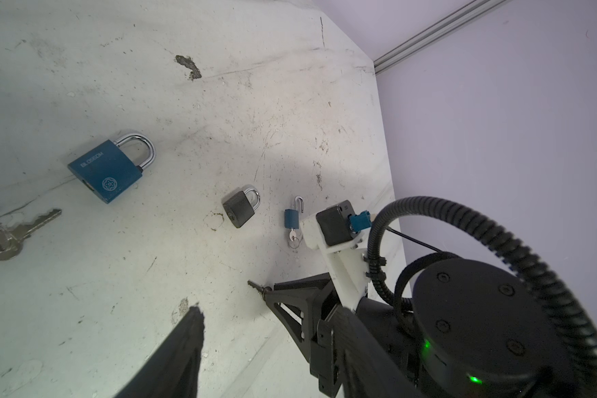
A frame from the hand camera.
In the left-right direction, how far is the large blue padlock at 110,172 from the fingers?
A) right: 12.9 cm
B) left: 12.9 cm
B)
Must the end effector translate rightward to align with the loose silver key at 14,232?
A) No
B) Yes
A)
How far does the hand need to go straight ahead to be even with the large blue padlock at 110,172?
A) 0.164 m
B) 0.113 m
B)
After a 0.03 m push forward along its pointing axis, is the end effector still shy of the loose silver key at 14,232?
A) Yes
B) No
A)
